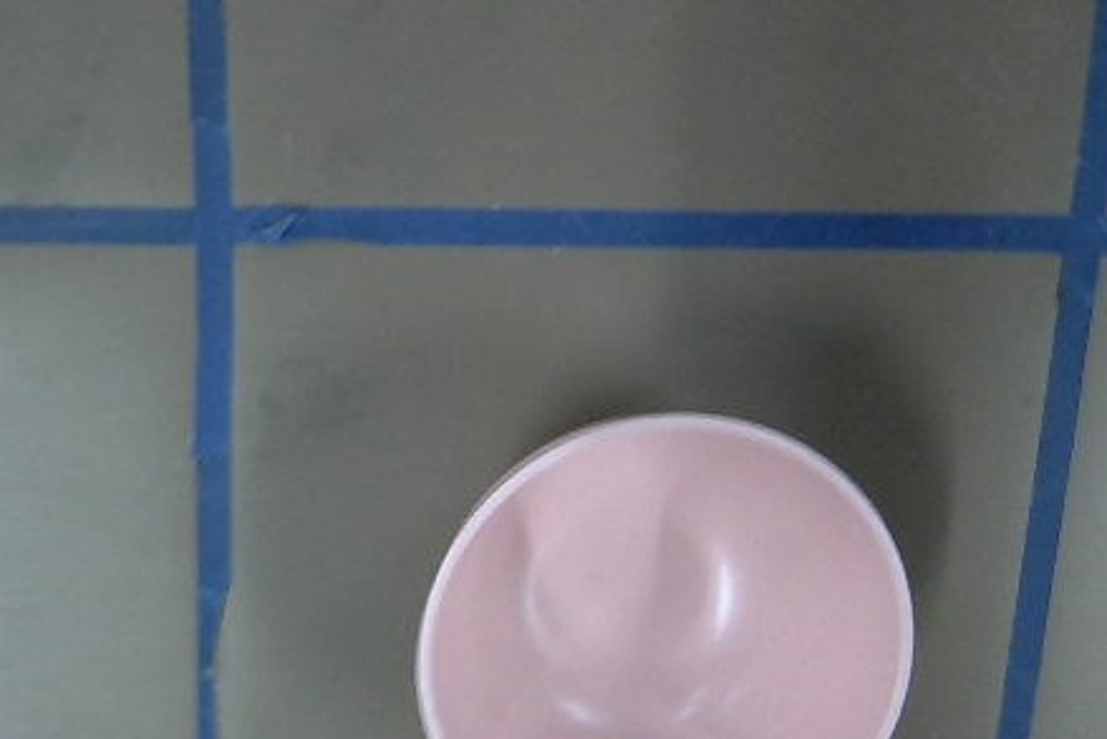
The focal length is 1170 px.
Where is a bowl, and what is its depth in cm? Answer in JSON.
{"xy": [666, 639], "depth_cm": 32.8}
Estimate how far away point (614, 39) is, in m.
0.30
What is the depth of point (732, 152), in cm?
30.6
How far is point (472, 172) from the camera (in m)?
0.31
